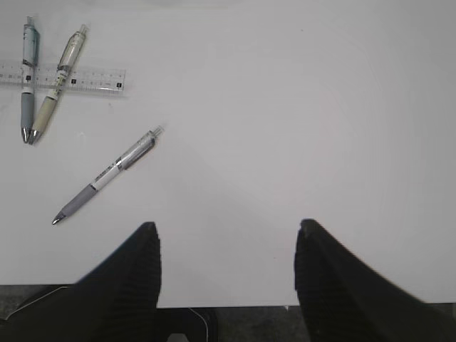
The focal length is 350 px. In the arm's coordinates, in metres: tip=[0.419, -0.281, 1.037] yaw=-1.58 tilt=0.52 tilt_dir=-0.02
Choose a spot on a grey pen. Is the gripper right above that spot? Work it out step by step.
Grey pen: pixel (30, 42)
Where the gripper would land: (220, 203)
Gap right in the picture: about -0.212 m
Gap up in the picture: about 0.183 m
Picture right, in the arm's axes = (cos(yaw), sin(yaw)) = (cos(-1.58), sin(-1.58)) = (-0.009, -1.000)
Picture up, in the arm's axes = (-sin(yaw), cos(yaw)) = (1.000, -0.009)
Move = gap right * picture right + gap up * picture up = -0.212 * (-0.009, -1.000) + 0.183 * (1.000, -0.009) = (0.185, 0.210) m
Target = tip + move = (0.419, -0.281) + (0.185, 0.210) = (0.604, -0.071) m
Distance to move = sqrt(0.185^2 + 0.210^2) = 0.280 m
Lined up (within 0.02 m)? 0.280 >= 0.02, so no
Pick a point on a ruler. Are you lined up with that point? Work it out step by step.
Ruler: pixel (87, 80)
Where the gripper would land: (220, 203)
Gap right in the picture: about -0.146 m
Gap up in the picture: about 0.138 m
Picture right, in the arm's axes = (cos(yaw), sin(yaw)) = (cos(-1.58), sin(-1.58)) = (-0.009, -1.000)
Picture up, in the arm's axes = (-sin(yaw), cos(yaw)) = (1.000, -0.009)
Move = gap right * picture right + gap up * picture up = -0.146 * (-0.009, -1.000) + 0.138 * (1.000, -0.009) = (0.139, 0.145) m
Target = tip + move = (0.419, -0.281) + (0.139, 0.145) = (0.558, -0.136) m
Distance to move = sqrt(0.139^2 + 0.145^2) = 0.201 m
Lined up (within 0.02 m)? 0.201 >= 0.02, so no
